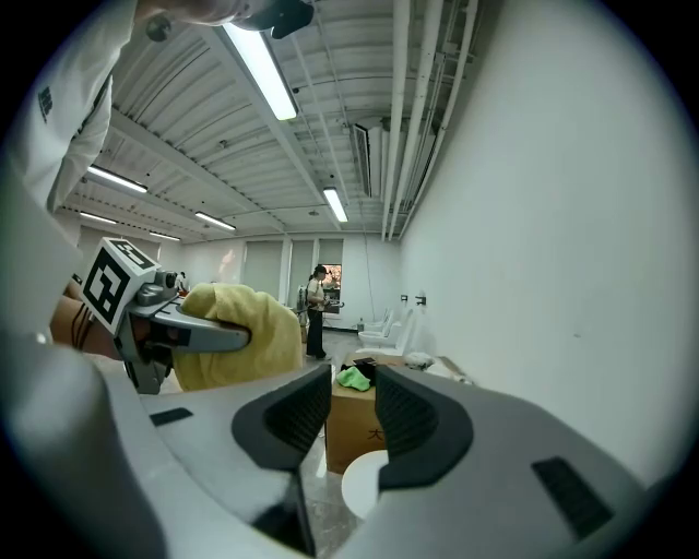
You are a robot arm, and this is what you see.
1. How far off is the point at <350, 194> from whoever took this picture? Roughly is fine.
274 cm.
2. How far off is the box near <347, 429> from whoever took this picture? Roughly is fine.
68 cm.
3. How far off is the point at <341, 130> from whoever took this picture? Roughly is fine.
143 cm.
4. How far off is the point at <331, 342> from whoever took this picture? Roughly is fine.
333 cm.
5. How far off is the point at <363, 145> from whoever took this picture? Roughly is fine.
144 cm.
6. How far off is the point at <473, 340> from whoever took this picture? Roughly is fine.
84 cm.
